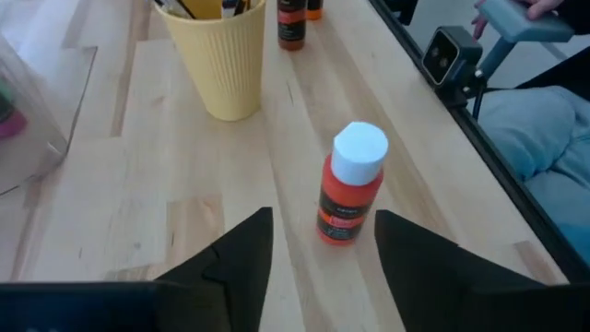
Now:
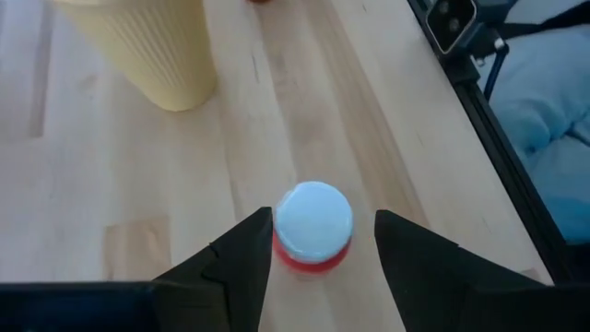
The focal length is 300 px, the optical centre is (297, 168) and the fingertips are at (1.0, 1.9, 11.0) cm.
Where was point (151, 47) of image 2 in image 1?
[228, 61]
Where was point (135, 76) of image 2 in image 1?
[206, 86]
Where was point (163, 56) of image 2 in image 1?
[233, 70]
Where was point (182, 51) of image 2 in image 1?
[246, 68]
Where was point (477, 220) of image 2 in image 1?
[479, 207]
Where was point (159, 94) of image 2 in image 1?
[216, 106]
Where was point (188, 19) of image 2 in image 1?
[255, 45]
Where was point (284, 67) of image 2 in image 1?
[313, 94]
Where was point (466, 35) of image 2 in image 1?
[454, 69]
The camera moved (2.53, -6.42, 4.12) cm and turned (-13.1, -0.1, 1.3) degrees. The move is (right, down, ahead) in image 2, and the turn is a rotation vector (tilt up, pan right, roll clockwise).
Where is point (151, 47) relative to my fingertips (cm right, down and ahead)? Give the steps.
Same point in image 1: (228, 61)
Lens distortion: small
Corrected for the turn = (228, 61) rotated by (13.1, 0.1, -1.3) degrees = (217, -23)
Disparity in y = -23 − 47 = -70 px
Pixels from centre = -23 − 168 = -191 px
Depth = (focal length × move down − pixels from centre × move ahead) / disparity = (300 × (-6.42) − (-191) × 4.12) / (-70) = (-1926 − (-786.92)) / (-70) = -1139.08 / (-70) = 16.3 cm
Right of the camera = (x − centre x) × depth / focal length = (151 − 297) × 16.3 / 300 = -7.9 cm
Down from the camera = (y − centre y) × depth / focal length = (47 − 168) × 16.3 / 300 = -6.6 cm
Offset = (right, down, depth) − fingertips = (-7.9, -6.6, 16.3) − (1.0, 1.9, 11.0) = (-8.9, -8.5, 5.3) cm
Would closing now pinch that exact spot? no
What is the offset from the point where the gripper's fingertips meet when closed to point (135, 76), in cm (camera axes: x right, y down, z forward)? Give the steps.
Same point in image 1: (206, 86)
Lens distortion: small
Corrected for the turn = (206, 86) rotated by (13.1, 0.1, -1.3) degrees = (195, 8)
Disparity in y = 8 − 76 = -68 px
Pixels from centre = 8 − 168 = -160 px
Depth = (focal length × move down − pixels from centre × move ahead) / disparity = (300 × (-6.42) − (-160) × 4.12) / (-68) = (-1926 − (-659.2)) / (-68) = -1266.8 / (-68) = 18.6 cm
Right of the camera ≈ -10.2 cm
Down from the camera ≈ -5.9 cm
Offset = (right, down, depth) − fingertips = (-10.2, -5.9, 18.6) − (1.0, 1.9, 11.0) = (-11.2, -7.8, 7.6) cm
Would closing now pinch that exact spot? no
